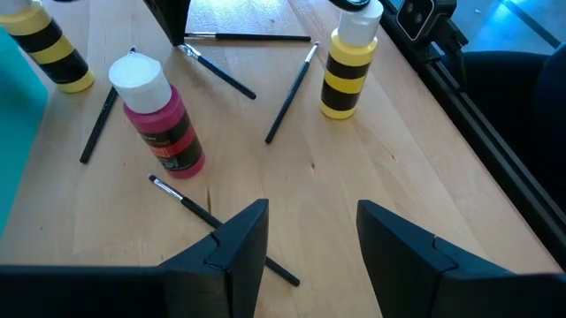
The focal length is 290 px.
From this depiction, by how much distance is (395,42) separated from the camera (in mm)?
328

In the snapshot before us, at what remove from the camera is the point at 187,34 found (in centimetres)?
31.6

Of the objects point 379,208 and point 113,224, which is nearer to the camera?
point 379,208

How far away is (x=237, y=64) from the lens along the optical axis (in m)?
0.30

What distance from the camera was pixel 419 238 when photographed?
0.07 m

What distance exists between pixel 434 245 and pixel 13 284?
0.08 m

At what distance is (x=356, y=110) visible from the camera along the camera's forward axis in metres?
0.27

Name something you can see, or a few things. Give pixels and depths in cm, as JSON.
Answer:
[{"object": "pink bottle", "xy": [159, 119], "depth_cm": 16.9}]

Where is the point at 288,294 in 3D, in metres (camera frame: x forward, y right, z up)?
(0.189, 0.002, -0.088)

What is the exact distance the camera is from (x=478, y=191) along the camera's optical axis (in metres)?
0.23

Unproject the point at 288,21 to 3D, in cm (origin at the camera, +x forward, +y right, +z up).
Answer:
(33.8, 0.4, 16.6)

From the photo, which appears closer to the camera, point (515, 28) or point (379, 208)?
point (379, 208)

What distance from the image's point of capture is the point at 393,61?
308 millimetres

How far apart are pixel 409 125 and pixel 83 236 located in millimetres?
281

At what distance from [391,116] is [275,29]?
168 mm

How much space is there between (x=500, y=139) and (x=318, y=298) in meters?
0.21

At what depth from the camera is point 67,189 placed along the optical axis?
22.3cm

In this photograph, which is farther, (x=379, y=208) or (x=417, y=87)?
(x=417, y=87)
